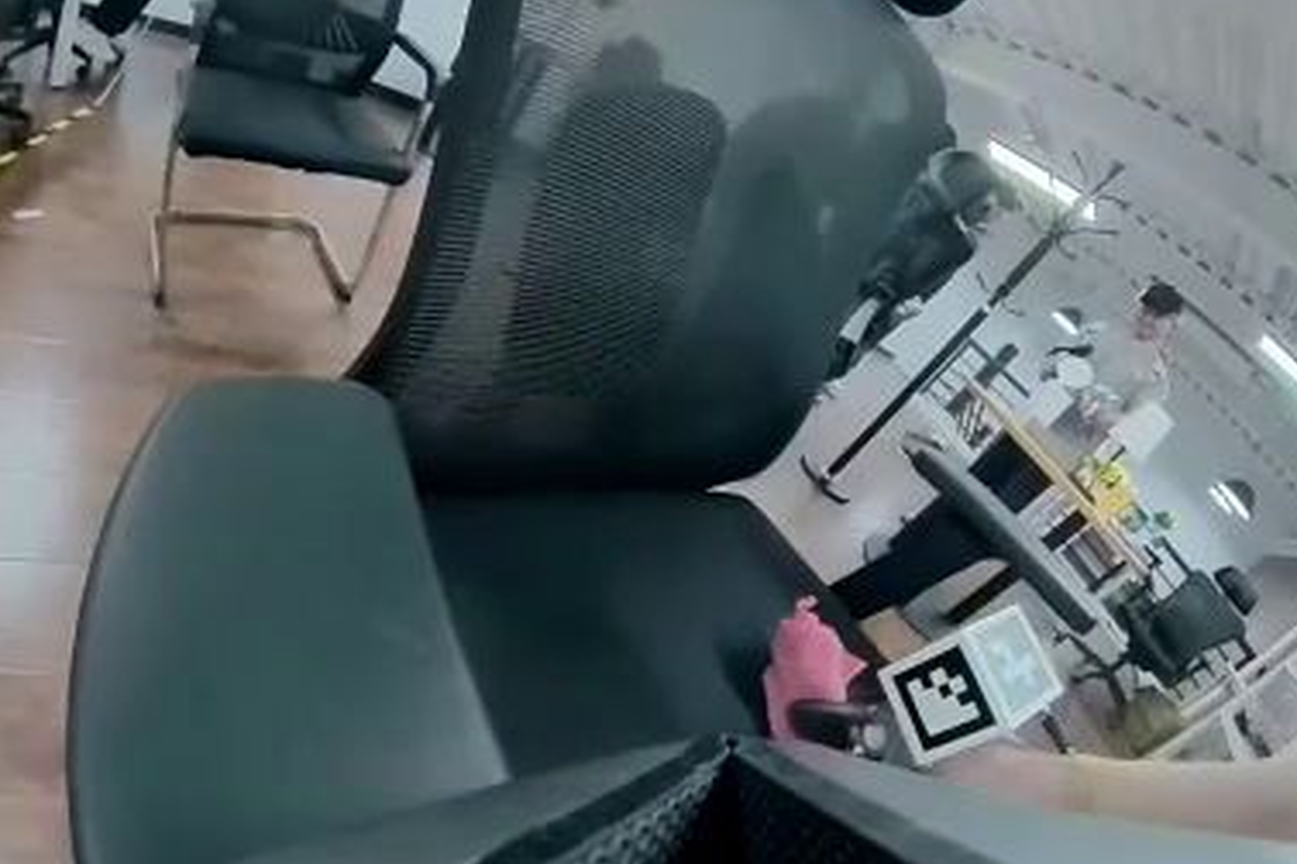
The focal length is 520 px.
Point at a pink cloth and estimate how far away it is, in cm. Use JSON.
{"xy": [806, 672], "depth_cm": 40.9}
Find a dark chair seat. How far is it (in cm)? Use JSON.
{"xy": [311, 139], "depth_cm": 74.0}
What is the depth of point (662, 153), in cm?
31.0
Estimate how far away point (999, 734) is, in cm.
25.3
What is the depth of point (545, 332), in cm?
33.0
